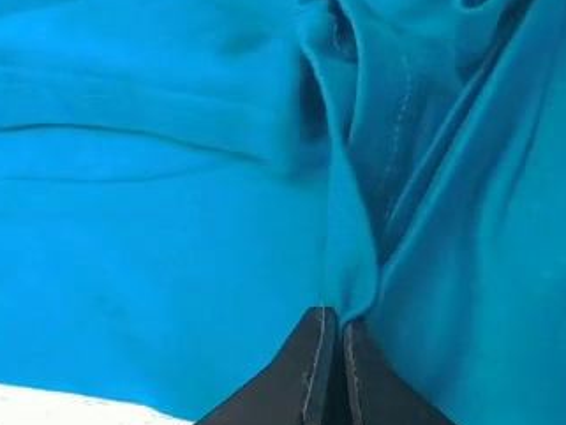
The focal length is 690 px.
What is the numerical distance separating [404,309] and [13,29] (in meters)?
0.14

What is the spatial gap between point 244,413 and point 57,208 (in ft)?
0.49

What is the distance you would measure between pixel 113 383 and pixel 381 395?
0.475ft

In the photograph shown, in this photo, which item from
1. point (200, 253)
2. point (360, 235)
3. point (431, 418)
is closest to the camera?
point (431, 418)

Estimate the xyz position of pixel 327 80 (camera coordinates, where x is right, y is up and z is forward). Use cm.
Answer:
(1.0, 3.0, 15.7)

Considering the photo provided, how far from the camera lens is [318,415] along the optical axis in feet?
0.29

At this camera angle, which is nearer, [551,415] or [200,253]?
[551,415]

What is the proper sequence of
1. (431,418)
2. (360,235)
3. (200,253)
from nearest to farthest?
(431,418)
(360,235)
(200,253)

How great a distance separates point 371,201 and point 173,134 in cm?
6.7

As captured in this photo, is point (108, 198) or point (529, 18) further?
point (108, 198)

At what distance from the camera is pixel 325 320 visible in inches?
5.30

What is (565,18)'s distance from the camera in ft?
0.54

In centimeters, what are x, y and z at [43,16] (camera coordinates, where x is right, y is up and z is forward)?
(-6.8, 5.6, 20.7)

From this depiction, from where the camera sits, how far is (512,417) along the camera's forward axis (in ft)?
0.52

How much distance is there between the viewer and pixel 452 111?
0.532 ft

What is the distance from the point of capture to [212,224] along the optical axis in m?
0.20

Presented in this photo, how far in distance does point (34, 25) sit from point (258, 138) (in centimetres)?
7.7

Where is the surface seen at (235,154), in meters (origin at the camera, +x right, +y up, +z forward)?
(-0.013, 0.016, 0.201)

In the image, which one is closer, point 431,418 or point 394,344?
point 431,418

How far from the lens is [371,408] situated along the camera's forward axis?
89 mm

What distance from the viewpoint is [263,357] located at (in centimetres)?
19.8

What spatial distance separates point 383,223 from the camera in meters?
0.16

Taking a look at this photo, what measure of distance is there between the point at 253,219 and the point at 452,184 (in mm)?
63
